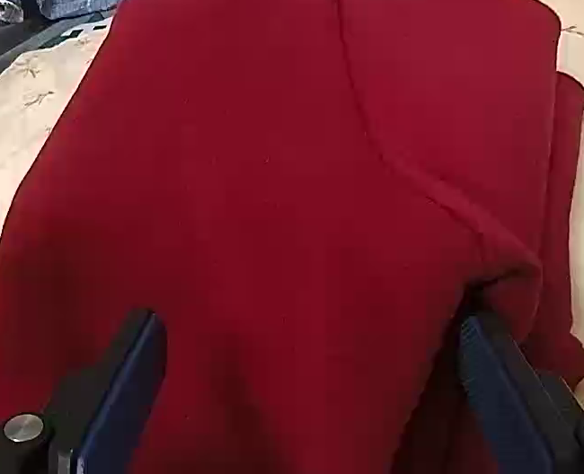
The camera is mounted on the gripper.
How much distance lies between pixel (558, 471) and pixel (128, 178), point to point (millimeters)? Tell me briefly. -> From pixel (558, 471) to pixel (128, 178) it is 153 millimeters.
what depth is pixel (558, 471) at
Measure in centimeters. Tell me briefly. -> The z-distance from the camera to pixel (558, 471) is 6.9 centimeters.
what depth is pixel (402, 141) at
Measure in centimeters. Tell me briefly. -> The distance from the camera to pixel (402, 141) is 15.5 centimeters.
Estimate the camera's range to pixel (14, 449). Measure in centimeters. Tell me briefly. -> Pixel (14, 449) has a depth from the camera of 7.2 centimeters.
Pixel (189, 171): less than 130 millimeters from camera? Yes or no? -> No
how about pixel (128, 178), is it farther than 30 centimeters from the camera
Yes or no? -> No
